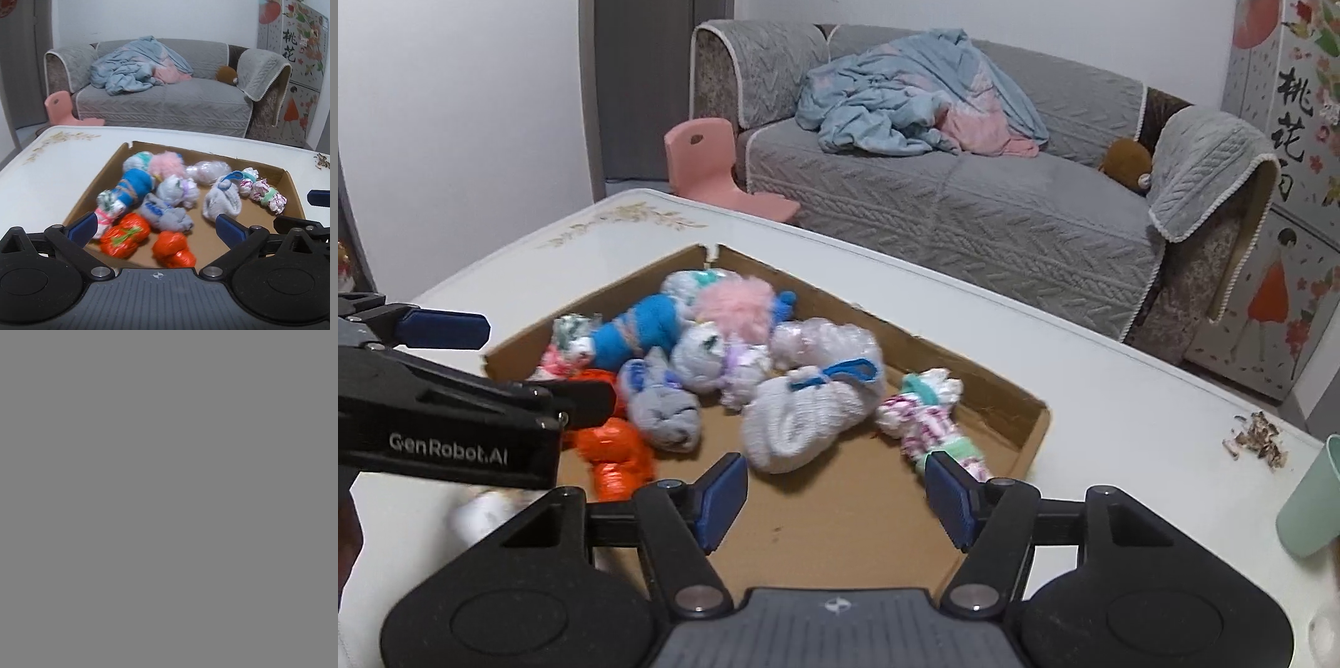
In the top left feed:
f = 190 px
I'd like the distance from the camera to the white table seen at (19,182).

The camera is 33.2 cm from the white table seen at (19,182).

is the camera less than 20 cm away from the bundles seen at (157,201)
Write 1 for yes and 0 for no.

0

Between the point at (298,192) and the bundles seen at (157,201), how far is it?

Somewhere around 31.0 cm.

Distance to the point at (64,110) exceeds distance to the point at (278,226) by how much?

Roughly 88.0 cm farther from the camera.

